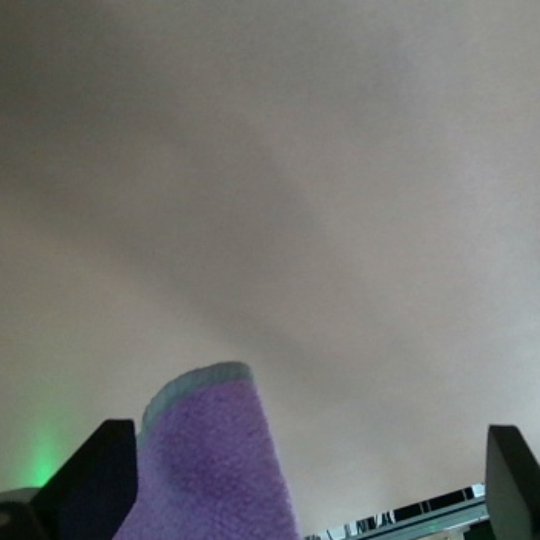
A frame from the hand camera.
Query: How far does the hand have to reach forward to get level with the towel @ <200, 494>? (Unit: cm) Just the number.
Result: 3.3
Query: left/right + up/down from the tool axis to the towel @ <200, 494>
(Unit: cm) Just the number. Count right and down as positive.
Result: (-4.0, +3.0)
